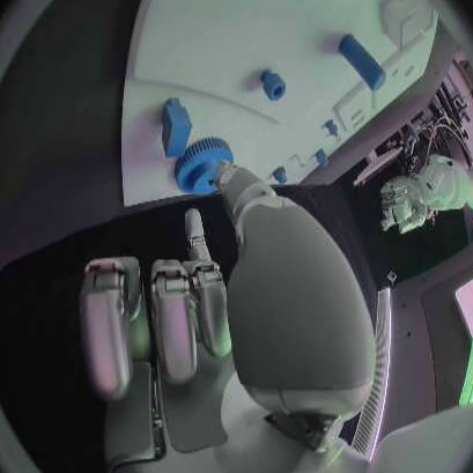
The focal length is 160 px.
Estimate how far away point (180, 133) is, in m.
0.076
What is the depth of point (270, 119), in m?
0.134
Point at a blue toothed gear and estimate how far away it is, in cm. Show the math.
Location: (194, 170)
Opposite edges: (186, 192), (218, 137)
Apparent size = √((218 − 186)² + (192 − 137)²) = 64 px
Real size ≈ 5.3 cm
Distance from the camera = focal length × real size ÷ apparent size = 160 × 5.3 ÷ 64 = 13.2 cm
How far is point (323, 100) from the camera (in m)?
0.130
